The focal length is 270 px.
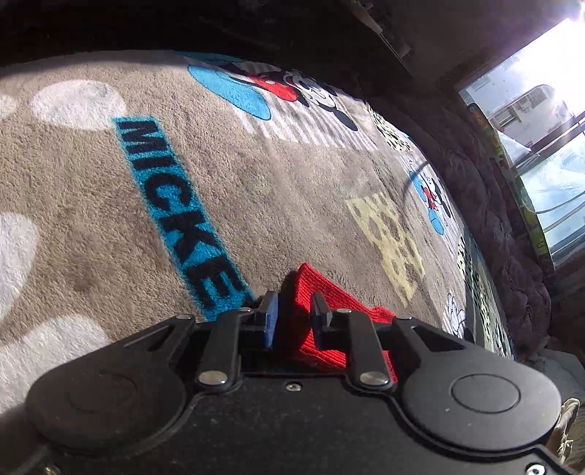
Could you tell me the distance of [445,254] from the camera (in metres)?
0.541

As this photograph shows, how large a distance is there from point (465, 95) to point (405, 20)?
64.8 centimetres

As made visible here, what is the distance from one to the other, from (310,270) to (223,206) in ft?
0.231

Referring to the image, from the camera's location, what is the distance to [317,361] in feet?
0.443

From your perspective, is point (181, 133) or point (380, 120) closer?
point (181, 133)

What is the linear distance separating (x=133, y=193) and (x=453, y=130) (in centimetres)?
149.5

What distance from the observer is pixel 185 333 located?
78 mm

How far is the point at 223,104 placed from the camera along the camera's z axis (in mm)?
224

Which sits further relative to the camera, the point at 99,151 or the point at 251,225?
the point at 251,225

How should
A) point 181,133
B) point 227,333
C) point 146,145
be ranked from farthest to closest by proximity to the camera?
point 181,133, point 146,145, point 227,333

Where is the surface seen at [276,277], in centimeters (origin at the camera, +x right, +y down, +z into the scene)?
(-1.1, 2.6, 17.1)

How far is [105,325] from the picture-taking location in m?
0.092

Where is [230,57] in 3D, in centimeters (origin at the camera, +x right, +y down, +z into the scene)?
(-8.9, -25.0, 31.7)

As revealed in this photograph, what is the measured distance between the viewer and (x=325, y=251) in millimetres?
221

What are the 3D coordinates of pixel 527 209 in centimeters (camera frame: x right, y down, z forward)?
(138.1, -15.0, 117.1)

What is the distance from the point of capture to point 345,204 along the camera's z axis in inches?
11.64

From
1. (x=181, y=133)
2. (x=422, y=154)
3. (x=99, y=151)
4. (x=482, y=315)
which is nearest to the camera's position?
(x=99, y=151)

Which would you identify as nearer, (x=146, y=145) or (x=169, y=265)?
(x=169, y=265)

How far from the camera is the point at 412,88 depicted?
1.378m

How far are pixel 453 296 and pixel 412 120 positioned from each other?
1073 mm

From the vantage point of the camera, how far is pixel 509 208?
124.9cm

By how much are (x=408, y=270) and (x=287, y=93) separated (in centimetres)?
29.3

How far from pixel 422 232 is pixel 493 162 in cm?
128.3
